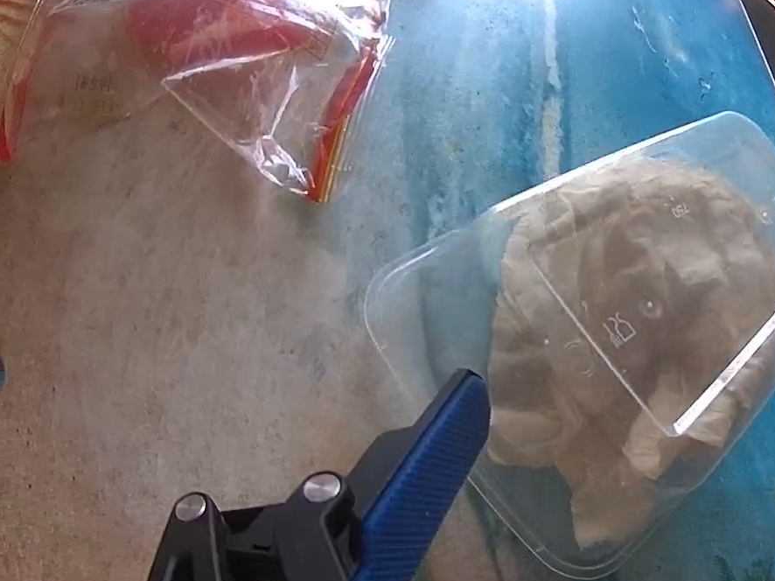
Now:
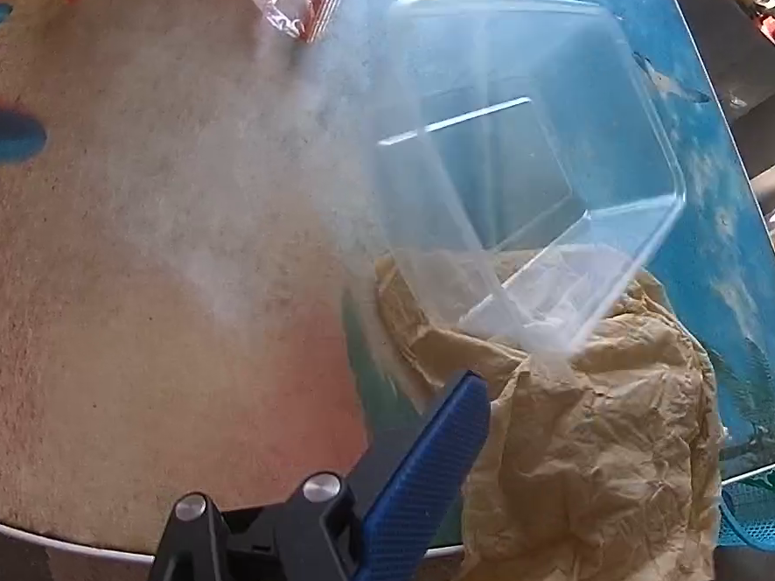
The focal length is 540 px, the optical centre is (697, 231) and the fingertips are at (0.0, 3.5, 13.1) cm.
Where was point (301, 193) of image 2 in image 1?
[337, 424]
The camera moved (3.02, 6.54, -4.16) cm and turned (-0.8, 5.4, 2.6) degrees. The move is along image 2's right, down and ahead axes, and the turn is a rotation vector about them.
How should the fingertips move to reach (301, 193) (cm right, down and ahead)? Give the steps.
Same point in image 1: (337, 424)
Lens distortion: too large to triangulate
Depth by eye ≈ 14.3 cm
Right of the camera ≈ -13.1 cm
Down from the camera ≈ -1.3 cm
From the fingertips = (right, down, depth) - fingertips = (-13.1, -1.3, 14.3) - (0.0, 3.5, 13.1) = (-13.1, -4.8, 1.2) cm
Between the fingers? no
